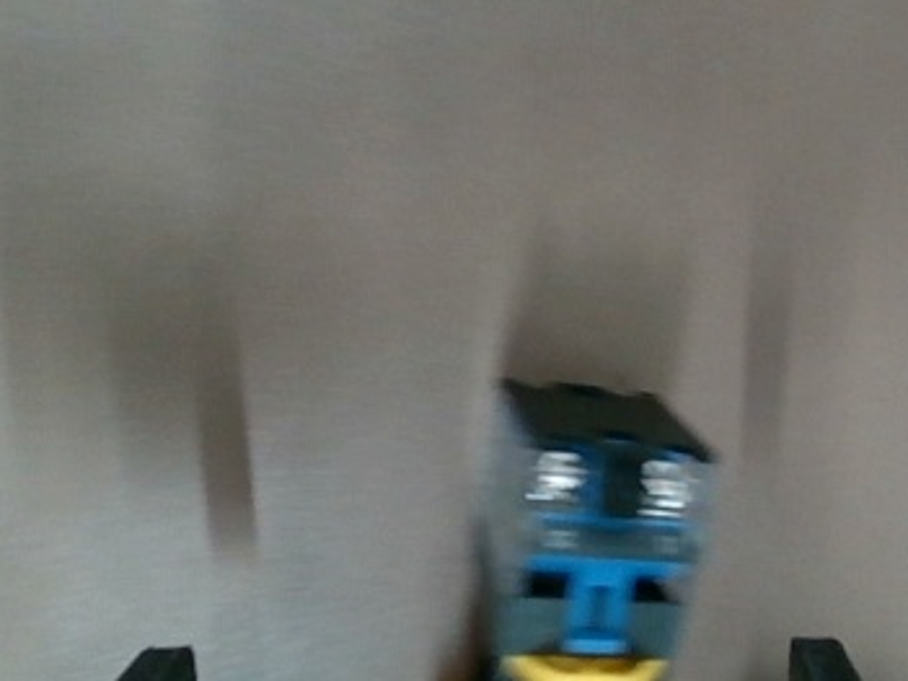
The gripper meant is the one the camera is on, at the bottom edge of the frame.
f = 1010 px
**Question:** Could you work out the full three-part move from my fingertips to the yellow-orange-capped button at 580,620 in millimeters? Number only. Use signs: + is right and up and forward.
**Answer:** [13, 13, -12]

